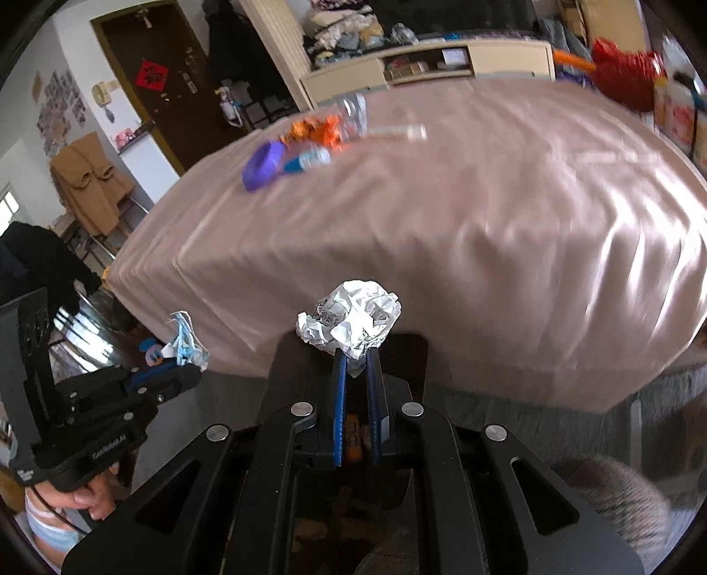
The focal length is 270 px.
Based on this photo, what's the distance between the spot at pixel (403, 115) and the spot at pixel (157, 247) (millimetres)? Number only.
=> 408
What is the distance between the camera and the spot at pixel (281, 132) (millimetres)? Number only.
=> 473
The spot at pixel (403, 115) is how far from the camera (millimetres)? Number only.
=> 317
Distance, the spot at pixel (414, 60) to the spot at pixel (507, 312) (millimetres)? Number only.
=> 1664
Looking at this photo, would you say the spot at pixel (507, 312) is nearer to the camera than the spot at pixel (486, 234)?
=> Nope
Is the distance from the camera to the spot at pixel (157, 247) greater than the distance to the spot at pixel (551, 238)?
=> Yep
